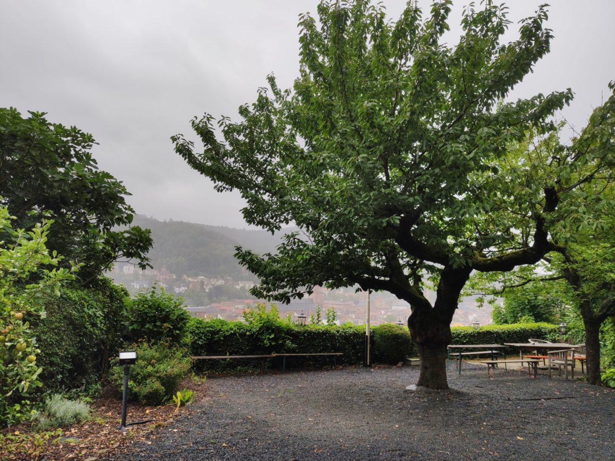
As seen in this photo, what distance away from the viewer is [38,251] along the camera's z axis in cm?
248

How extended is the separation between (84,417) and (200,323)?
4.66 metres

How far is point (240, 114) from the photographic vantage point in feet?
25.4

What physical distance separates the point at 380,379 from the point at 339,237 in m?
4.91

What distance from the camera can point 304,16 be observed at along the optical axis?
5648mm

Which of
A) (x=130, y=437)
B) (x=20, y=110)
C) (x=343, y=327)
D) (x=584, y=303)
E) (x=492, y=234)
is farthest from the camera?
(x=343, y=327)

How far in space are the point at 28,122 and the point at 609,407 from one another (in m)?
10.3

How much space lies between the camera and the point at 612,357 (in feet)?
28.2

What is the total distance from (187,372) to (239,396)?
172 cm

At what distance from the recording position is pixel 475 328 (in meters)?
13.7

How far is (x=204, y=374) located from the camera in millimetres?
8594

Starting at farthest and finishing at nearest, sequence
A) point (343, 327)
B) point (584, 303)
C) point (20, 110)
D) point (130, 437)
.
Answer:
1. point (343, 327)
2. point (584, 303)
3. point (20, 110)
4. point (130, 437)

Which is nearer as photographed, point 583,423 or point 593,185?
point 583,423

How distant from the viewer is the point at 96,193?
16.4 feet

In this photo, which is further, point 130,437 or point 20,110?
point 20,110

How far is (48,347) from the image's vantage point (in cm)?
478

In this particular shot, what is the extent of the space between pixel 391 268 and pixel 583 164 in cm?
354

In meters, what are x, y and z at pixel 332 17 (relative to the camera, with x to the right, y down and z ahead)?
(0.37, -3.10, 4.87)

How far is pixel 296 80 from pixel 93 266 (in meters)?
5.30

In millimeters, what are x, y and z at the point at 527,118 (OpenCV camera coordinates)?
(3483, -1780, 5309)

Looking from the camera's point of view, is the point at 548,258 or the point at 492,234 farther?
the point at 548,258

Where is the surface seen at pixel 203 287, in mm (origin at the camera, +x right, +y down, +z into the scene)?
(-5897, 3231, 18969)

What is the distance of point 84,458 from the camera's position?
326cm
